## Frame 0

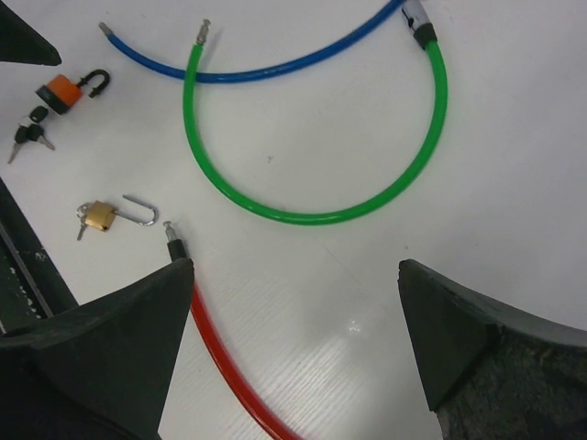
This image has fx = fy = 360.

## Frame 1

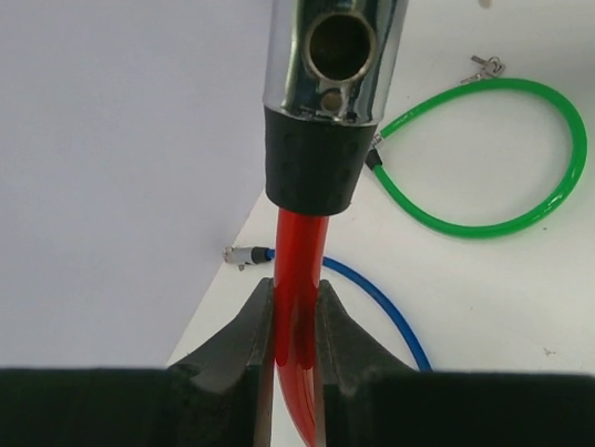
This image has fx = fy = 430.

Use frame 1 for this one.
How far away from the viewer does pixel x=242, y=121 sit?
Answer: 59.1 centimeters
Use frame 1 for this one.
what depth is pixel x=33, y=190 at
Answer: 45.5 centimeters
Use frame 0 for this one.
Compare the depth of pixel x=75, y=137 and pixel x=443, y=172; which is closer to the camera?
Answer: pixel x=443, y=172
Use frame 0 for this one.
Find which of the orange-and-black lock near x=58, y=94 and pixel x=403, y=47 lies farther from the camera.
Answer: the orange-and-black lock near x=58, y=94
